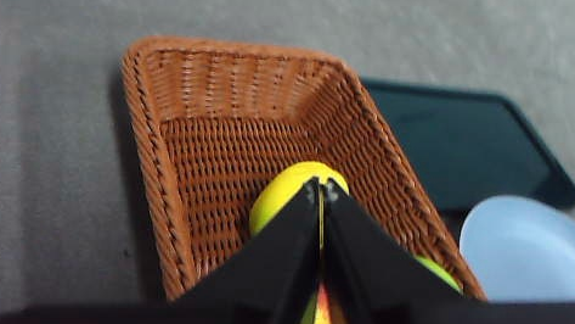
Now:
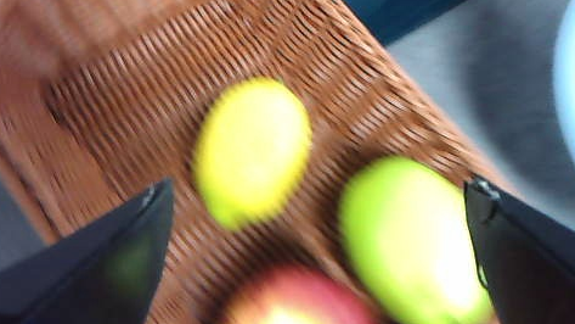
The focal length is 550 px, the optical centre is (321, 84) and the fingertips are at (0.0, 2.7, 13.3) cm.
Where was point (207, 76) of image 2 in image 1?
[277, 166]
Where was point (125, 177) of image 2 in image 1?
[193, 197]
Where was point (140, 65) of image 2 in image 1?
[232, 135]
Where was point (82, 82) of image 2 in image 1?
[189, 125]
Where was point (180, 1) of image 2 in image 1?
[274, 118]
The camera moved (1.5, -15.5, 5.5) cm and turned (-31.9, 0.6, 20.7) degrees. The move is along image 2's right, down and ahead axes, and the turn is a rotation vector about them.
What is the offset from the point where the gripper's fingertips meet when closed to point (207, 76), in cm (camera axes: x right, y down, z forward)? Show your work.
In image 1: (277, 166)
Lens distortion: small
Without the rotation = (277, 166) rotated by (31.9, -0.6, -20.7) degrees = (243, -134)
Parallax in y = -134 − 76 = -210 px
Pixels from centre = -134 − 84 = -218 px
Depth = (focal length × move down − pixels from centre × move ahead) / parallax = (550 × (-15.5) − (-218) × 5.5) / (-210) = (-8525 − (-1199)) / (-210) = -7326 / (-210) = 34.9 cm
Right of the camera = (x − centre x) × depth / focal length = (207 − 321) × 34.9 / 550 = -7.2 cm
Down from the camera = (y − centre y) × depth / focal length = (76 − 84) × 34.9 / 550 = -0.5 cm
From the fingertips = (right, down, depth) − fingertips = (-7.2, -0.5, 34.9) − (0.0, 2.7, 13.3) = (-7.2, -3.2, 21.6) cm
Would the fingertips close on that exact spot? no
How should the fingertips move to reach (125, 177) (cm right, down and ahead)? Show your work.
In image 1: (193, 197)
Lens distortion: small
Without the rotation = (193, 197) rotated by (31.9, -0.6, -20.7) degrees = (177, -70)
Parallax in y = -70 − 177 = -247 px
Pixels from centre = -70 − 84 = -154 px
Depth = (focal length × move down − pixels from centre × move ahead) / parallax = (550 × (-15.5) − (-154) × 5.5) / (-247) = (-8525 − (-847)) / (-247) = -7678 / (-247) = 31.1 cm
Right of the camera = (x − centre x) × depth / focal length = (125 − 321) × 31.1 / 550 = -11.1 cm
Down from the camera = (y − centre y) × depth / focal length = (177 − 84) × 31.1 / 550 = 5.3 cm
From the fingertips = (right, down, depth) − fingertips = (-11.1, 5.3, 31.1) − (0.0, 2.7, 13.3) = (-11.1, 2.6, 17.8) cm
Would the fingertips close on that exact spot? no
